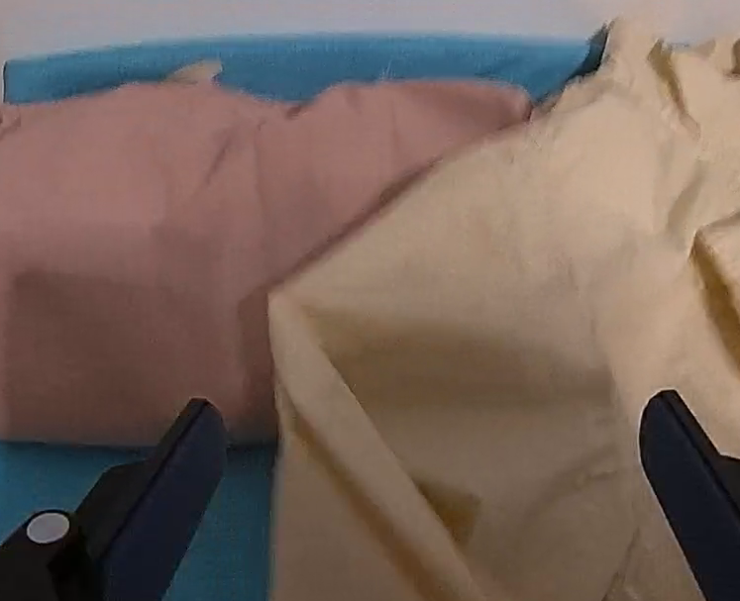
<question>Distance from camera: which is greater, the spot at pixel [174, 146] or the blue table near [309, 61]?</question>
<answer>The blue table near [309, 61]</answer>
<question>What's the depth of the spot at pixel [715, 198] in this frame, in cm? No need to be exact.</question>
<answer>33 centimetres</answer>
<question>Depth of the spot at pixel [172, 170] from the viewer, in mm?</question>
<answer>303 millimetres</answer>
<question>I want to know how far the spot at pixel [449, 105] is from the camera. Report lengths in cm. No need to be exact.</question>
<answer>33 centimetres</answer>
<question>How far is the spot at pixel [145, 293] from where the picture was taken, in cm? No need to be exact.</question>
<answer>26 centimetres</answer>
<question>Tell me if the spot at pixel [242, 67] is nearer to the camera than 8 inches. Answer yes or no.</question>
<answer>No</answer>
